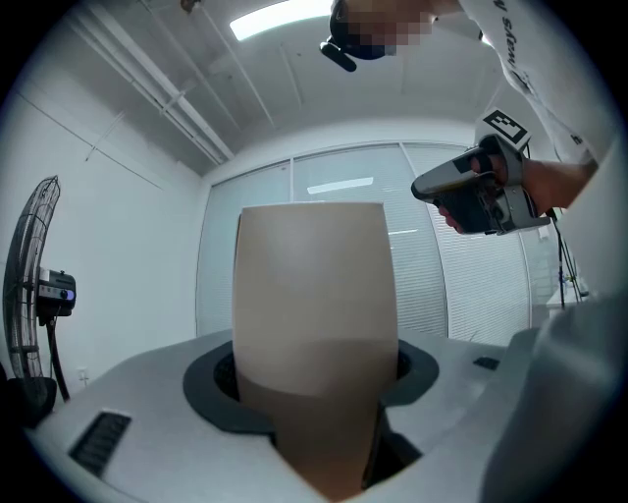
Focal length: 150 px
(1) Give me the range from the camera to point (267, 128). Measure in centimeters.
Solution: 186.3 cm
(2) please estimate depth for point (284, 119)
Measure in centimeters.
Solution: 185.1 cm
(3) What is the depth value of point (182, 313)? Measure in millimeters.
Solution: 1221 mm
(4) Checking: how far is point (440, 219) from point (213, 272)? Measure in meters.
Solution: 2.224 m
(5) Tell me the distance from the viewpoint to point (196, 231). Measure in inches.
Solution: 60.7 in
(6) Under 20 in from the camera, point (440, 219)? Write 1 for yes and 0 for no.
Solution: 0
